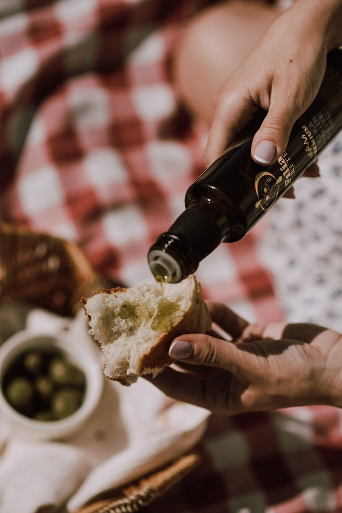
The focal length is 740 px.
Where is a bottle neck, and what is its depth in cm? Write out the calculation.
Location: (183, 245)
Opposite edges: (155, 277), (210, 216)
Size in the image = √((210 − 155)² + (277 − 216)²) = 82 px
Actual size ≈ 4.3 cm
Depth = focal length × actual size ÷ size in the image = 740 × 4.3 ÷ 82 = 38.8 cm
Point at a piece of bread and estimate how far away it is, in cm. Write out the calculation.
Location: (144, 325)
Opposite edges: (101, 346), (202, 297)
Size in the image = √((202 − 101)² + (346 − 297)²) = 112 px
Actual size ≈ 6.7 cm
Depth = focal length × actual size ÷ size in the image = 740 × 6.7 ÷ 112 = 44.3 cm
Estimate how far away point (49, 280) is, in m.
0.635
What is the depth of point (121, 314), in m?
0.448
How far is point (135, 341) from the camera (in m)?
0.442
